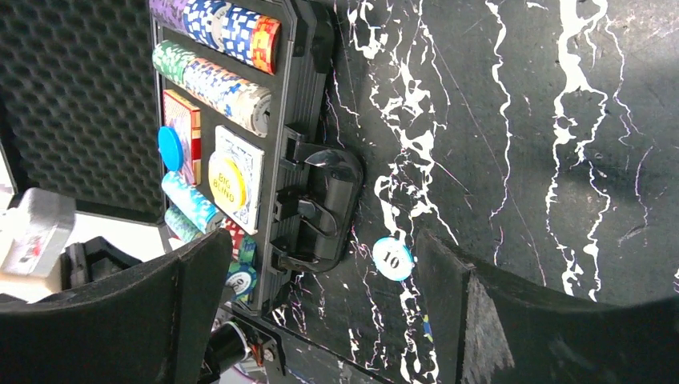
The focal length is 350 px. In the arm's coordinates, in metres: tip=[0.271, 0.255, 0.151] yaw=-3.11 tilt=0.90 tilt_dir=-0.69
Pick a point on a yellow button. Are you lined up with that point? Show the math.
Yellow button: at (227, 183)
Going straight down, the gripper lands at: (460, 174)
Error right in the picture ≈ -0.179 m
Error up in the picture ≈ -0.025 m
Picture right, in the arm's axes = (cos(yaw), sin(yaw)) = (cos(-3.11), sin(-3.11)) = (-1.000, -0.032)
Picture up, in the arm's axes = (-sin(yaw), cos(yaw)) = (0.032, -1.000)
Move = error right × picture right + error up × picture up = -0.179 × (-1.000, -0.032) + (-0.025) × (0.032, -1.000) = (0.178, 0.031) m
Target = tip + move = (0.271, 0.255) + (0.178, 0.031) = (0.449, 0.286) m
Distance to move = √(0.178² + 0.031²) = 0.181 m
Lined up (within 0.02 m)? 0.181 ≥ 0.02, so no
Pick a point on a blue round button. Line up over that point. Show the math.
Blue round button: at (168, 138)
Going straight down, the gripper lands at: (460, 174)
Error right in the picture ≈ -0.285 m
Error up in the picture ≈ 0.005 m
Picture right, in the arm's axes = (cos(yaw), sin(yaw)) = (cos(-3.11), sin(-3.11)) = (-1.000, -0.032)
Picture up, in the arm's axes = (-sin(yaw), cos(yaw)) = (0.032, -1.000)
Move = error right × picture right + error up × picture up = -0.285 × (-1.000, -0.032) + 0.005 × (0.032, -1.000) = (0.285, 0.004) m
Target = tip + move = (0.271, 0.255) + (0.285, 0.004) = (0.556, 0.259) m
Distance to move = √(0.285² + 0.004²) = 0.285 m
Lined up before the move (within 0.02 m)? 0.285 ≥ 0.02, so no
